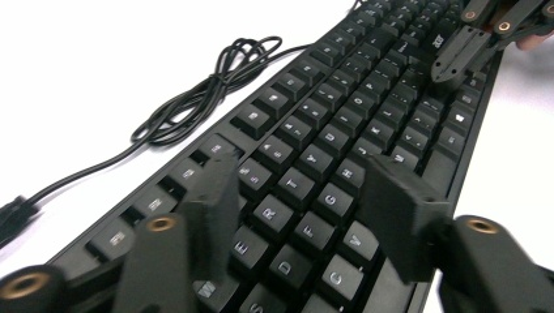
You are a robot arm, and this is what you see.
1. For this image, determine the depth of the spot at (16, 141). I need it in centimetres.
about 14.9 centimeters
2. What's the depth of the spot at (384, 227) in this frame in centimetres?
about 8.4 centimeters
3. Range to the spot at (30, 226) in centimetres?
about 12.6 centimeters
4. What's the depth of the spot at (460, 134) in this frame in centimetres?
about 17.4 centimeters
